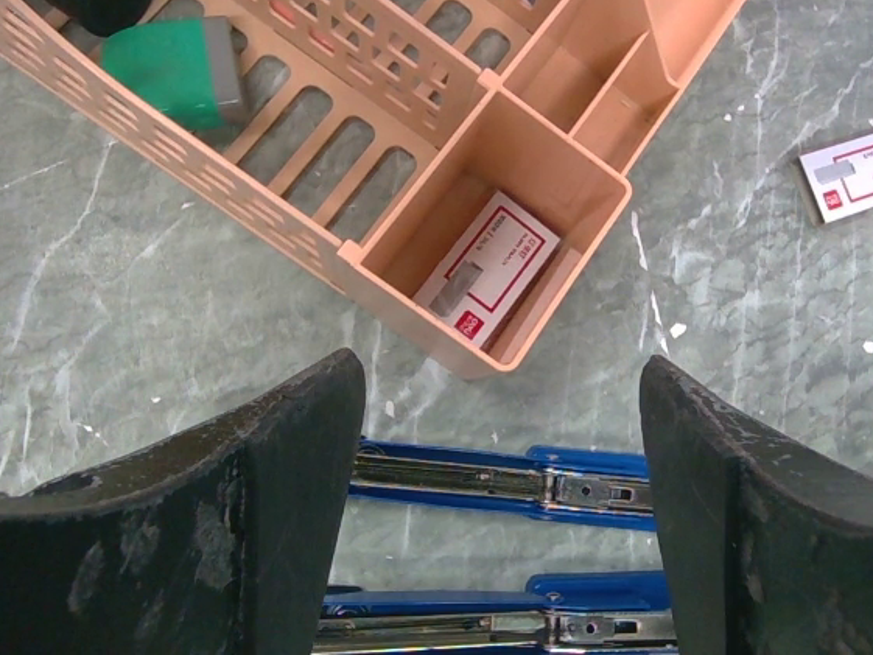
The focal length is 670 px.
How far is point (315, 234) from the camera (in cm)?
22.4
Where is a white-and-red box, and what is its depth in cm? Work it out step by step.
Location: (494, 262)
Endpoints: (455, 244), (521, 293)
Size in pixels = √((521 - 455)² + (293 - 244)²) = 82 px
Real size ≈ 3.7 cm
Depth = focal length × real size / size in pixels = 670 × 3.7 / 82 = 30.2 cm
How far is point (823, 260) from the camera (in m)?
0.36
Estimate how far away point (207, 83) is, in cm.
27.8
